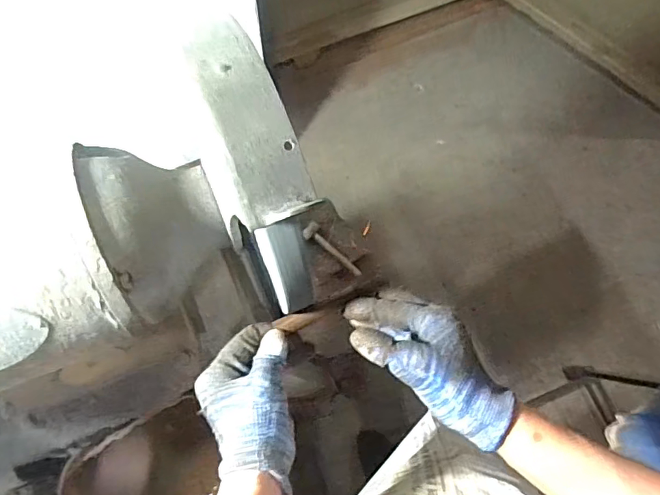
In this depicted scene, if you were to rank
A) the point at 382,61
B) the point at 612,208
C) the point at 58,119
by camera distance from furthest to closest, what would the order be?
the point at 382,61, the point at 612,208, the point at 58,119

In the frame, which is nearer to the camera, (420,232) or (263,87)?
(263,87)

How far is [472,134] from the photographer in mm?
1593

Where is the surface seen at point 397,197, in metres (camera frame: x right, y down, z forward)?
(0.199, -0.148, 1.465)

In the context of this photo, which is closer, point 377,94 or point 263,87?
point 263,87

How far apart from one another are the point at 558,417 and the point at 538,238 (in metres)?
0.48

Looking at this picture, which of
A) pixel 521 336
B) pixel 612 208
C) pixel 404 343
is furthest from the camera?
pixel 612 208

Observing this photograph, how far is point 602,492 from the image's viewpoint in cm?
32.6

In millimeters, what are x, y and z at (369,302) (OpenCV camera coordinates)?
(33, 46, 413)

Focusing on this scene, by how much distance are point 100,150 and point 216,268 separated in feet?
0.82

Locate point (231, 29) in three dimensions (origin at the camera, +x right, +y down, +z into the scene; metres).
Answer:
(-0.062, -0.138, 0.313)

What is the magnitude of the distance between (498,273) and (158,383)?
3.432ft

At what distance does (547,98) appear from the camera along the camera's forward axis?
1.59 metres

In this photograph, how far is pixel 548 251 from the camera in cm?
141.2

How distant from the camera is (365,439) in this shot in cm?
124.0

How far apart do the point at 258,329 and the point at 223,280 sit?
0.664 feet

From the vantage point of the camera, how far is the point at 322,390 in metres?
1.26

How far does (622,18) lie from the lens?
4.887 ft

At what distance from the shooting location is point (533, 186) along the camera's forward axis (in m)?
1.48

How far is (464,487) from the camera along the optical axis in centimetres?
44.8

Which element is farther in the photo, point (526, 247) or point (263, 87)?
point (526, 247)

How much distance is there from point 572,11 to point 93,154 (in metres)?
1.67

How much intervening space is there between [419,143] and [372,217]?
0.900ft
